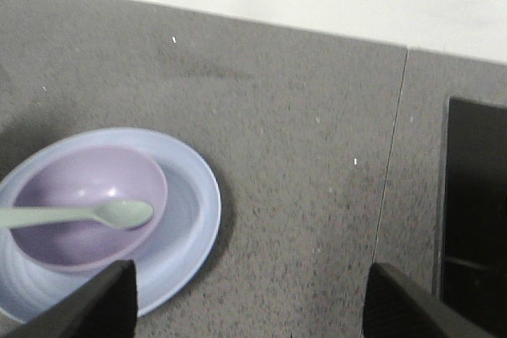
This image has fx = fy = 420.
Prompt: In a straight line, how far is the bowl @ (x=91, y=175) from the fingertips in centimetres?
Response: 33.7

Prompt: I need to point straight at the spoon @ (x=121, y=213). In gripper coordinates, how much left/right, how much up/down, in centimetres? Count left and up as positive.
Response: [12.3, -9.4]

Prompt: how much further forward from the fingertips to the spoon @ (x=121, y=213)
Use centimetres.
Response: 25.9

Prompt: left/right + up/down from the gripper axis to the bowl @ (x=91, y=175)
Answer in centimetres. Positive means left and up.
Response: [15.8, -6.7]

